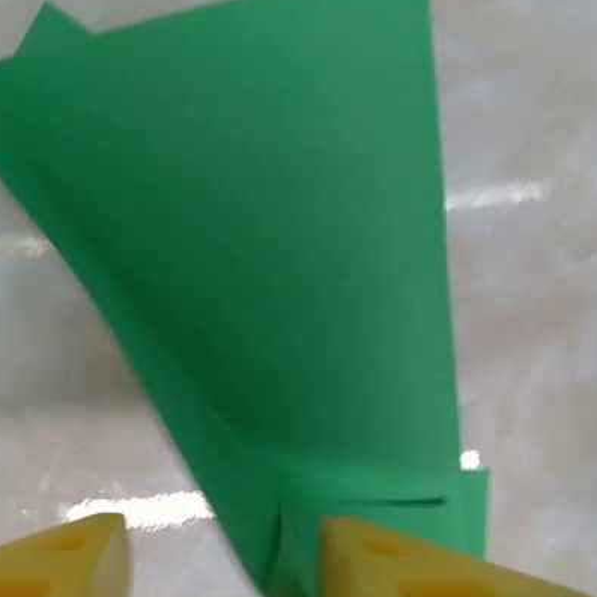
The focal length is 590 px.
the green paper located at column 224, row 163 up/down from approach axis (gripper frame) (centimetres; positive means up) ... 4.9
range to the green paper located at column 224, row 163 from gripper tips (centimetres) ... 7.3
